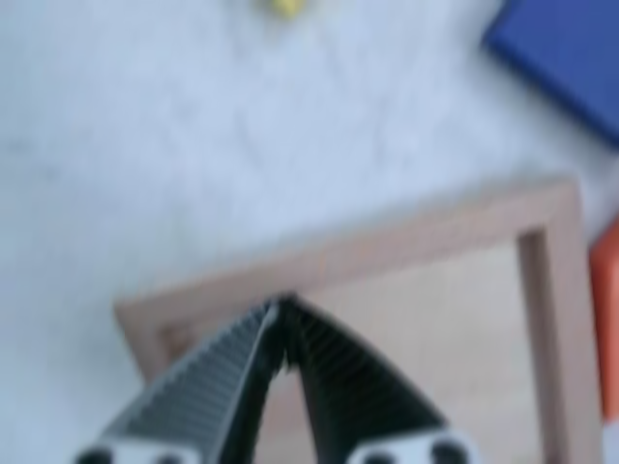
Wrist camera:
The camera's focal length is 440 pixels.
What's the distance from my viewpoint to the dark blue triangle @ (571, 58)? Looks like 9.6 cm.
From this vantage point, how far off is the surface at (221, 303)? I'd say 11.8 cm.
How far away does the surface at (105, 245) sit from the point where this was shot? Somewhere near 11.7 cm.
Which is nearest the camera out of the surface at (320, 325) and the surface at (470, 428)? The surface at (320, 325) is closer to the camera.
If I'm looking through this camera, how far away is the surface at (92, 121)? It's 10.6 cm away.
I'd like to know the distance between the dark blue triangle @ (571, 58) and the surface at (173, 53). About 8.7 cm.
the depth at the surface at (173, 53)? Looks like 9.8 cm.
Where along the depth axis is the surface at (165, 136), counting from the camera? The camera is 10.6 cm from the surface at (165, 136).
